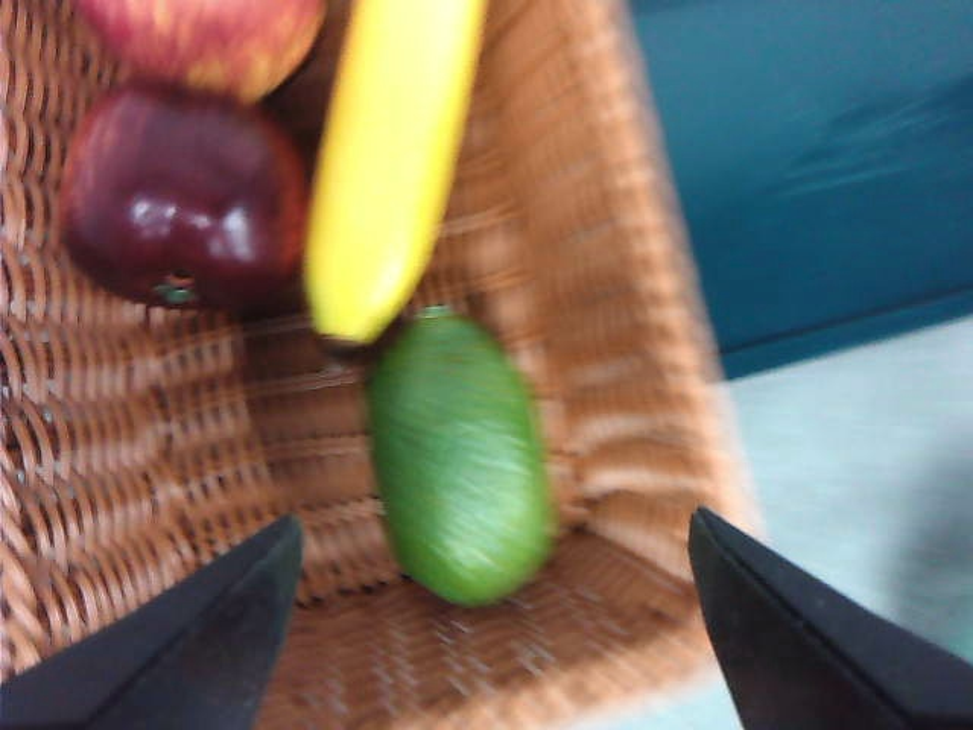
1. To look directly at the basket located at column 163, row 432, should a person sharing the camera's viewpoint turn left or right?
left
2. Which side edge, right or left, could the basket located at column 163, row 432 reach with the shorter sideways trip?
left
